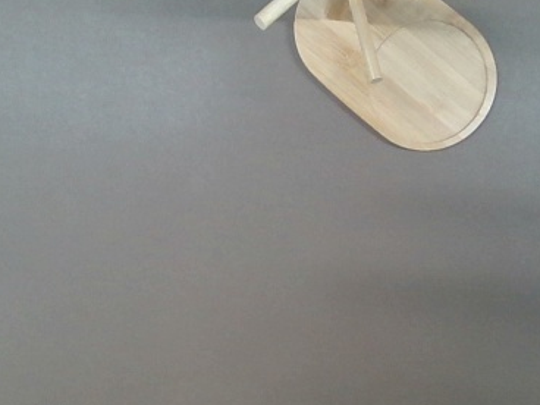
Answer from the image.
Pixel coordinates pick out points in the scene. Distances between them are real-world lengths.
1. How long would a straight line from the spot at pixel (46,307) to the spot at pixel (270,231) be?
Approximately 10.4 inches.
2. Taking depth into account, what's the distance between the spot at pixel (323,283) and the spot at pixel (9,300)?
About 13.7 inches, straight-line.
3. How far does the camera sit from the spot at pixel (323,283)?
I'd say 24.0 inches.
4. I'd like the distance from the camera to the spot at pixel (360,338).
About 24.2 inches.
5. distance from camera to the spot at pixel (9,300)?
24.5 inches, roughly.
6. I'm wondering how far the spot at pixel (360,338) is from the spot at pixel (146,43).
Roughly 15.1 inches.
